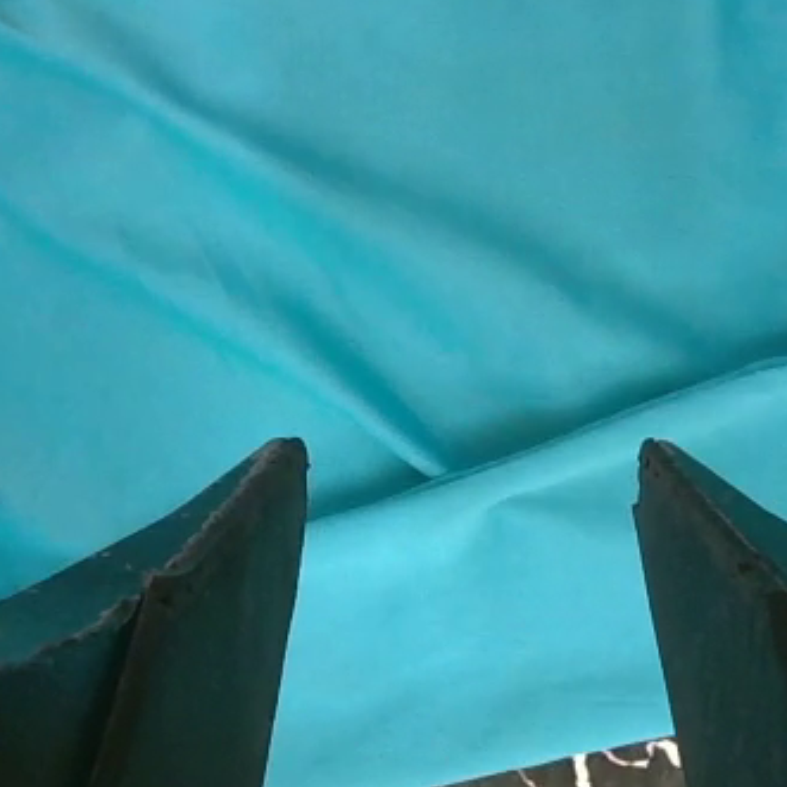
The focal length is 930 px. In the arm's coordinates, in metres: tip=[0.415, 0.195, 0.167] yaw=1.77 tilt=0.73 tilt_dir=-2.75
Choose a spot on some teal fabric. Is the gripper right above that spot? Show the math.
Teal fabric: at (540, 131)
Where the gripper would land: (553, 333)
Offset right in the image ≈ -0.004 m
Offset up in the image ≈ 0.062 m
Image right, in the arm's axes = (cos(yaw), sin(yaw)) = (cos(1.77), sin(1.77)) = (-0.198, 0.980)
Image up, in the arm's axes = (-sin(yaw), cos(yaw)) = (-0.980, -0.198)
Move = offset right × image right + offset up × image up = -0.004 × (-0.198, 0.980) + 0.062 × (-0.980, -0.198) = (-0.060, -0.016) m
Goal = tip + move = (0.415, 0.195) + (-0.060, -0.016) = (0.355, 0.179) m
Distance to move = √((-0.060)² + (-0.016)²) = 0.062 m
Lined up (within 0.02 m)? 0.062 ≥ 0.02, so no
